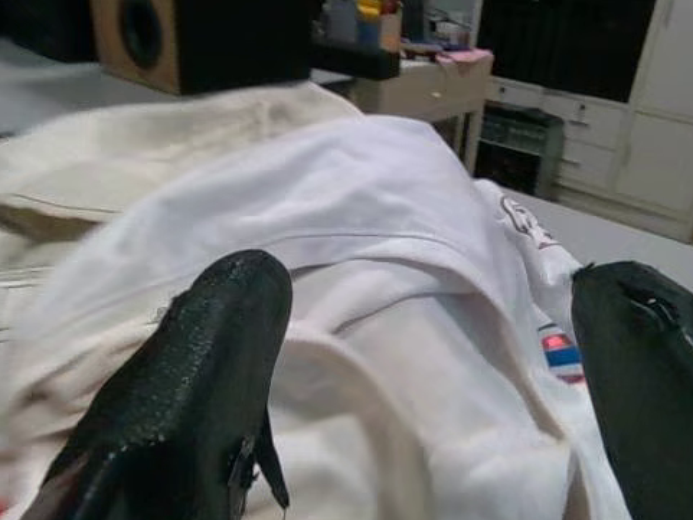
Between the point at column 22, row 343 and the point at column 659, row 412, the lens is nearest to the point at column 659, row 412.
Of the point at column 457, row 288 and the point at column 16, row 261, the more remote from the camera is the point at column 16, row 261.
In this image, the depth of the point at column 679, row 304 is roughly 7.5 centimetres.
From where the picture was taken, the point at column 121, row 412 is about 6.4 centimetres away.
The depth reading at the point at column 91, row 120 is 47.3 centimetres.
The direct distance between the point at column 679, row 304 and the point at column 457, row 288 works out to 12.6 centimetres.
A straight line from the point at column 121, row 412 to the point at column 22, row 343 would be 13.7 centimetres long.
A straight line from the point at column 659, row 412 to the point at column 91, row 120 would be 48.6 centimetres long.
